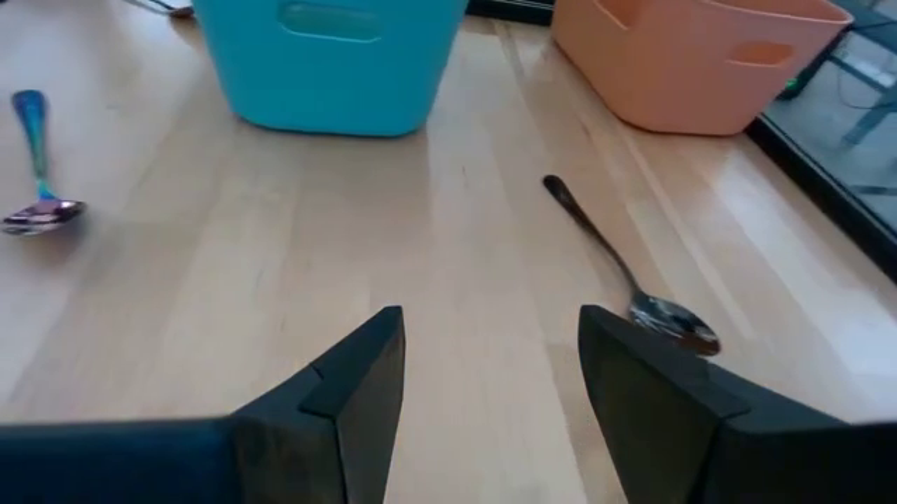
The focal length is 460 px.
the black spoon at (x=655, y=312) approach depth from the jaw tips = 13.3 centimeters
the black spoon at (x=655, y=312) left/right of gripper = right
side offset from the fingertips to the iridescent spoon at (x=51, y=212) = left: 22.1 centimeters
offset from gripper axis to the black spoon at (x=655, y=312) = right: 10.6 centimeters and down: 6.7 centimeters
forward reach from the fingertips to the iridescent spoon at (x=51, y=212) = 13.4 centimeters
